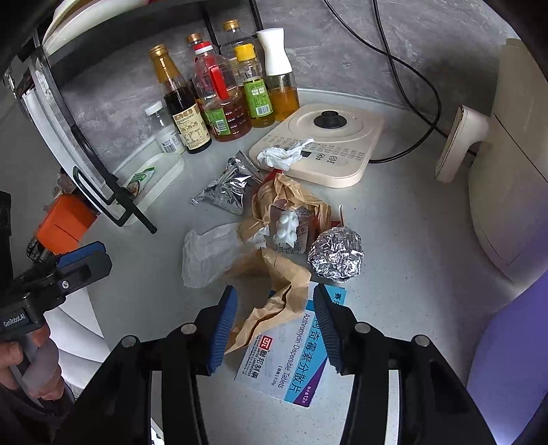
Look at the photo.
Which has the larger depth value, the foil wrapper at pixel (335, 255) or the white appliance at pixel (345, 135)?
the white appliance
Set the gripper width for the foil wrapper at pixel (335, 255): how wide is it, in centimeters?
4.5 centimeters
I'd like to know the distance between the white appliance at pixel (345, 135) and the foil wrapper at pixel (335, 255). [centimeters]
21.0 centimeters
